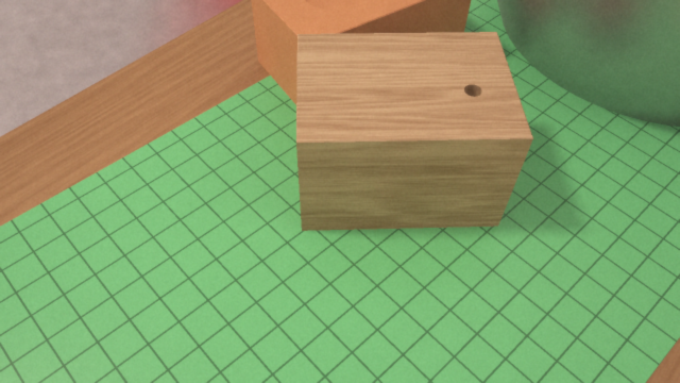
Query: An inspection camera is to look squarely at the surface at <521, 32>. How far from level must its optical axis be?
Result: 21°
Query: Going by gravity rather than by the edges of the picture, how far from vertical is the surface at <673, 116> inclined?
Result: 24°
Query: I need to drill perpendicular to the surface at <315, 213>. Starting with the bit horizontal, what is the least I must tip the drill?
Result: 0°
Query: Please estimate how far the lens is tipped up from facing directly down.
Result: 39°
